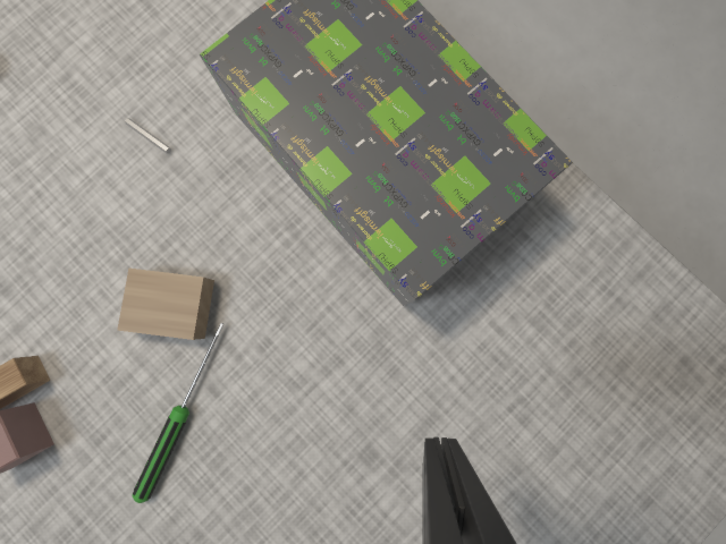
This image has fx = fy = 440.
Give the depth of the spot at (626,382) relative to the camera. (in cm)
35.2cm
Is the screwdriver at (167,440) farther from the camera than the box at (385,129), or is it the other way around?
The screwdriver
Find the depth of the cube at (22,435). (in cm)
32.2cm
